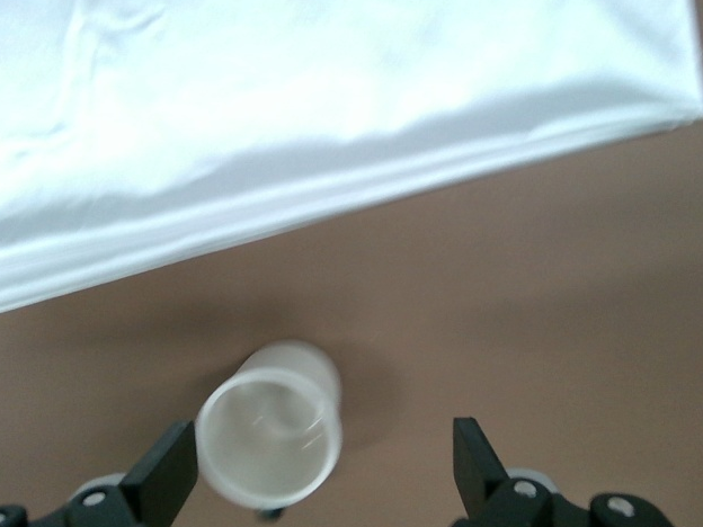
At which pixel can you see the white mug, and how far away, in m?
(270, 432), 0.352 m
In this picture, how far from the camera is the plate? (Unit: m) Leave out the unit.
Not in this picture
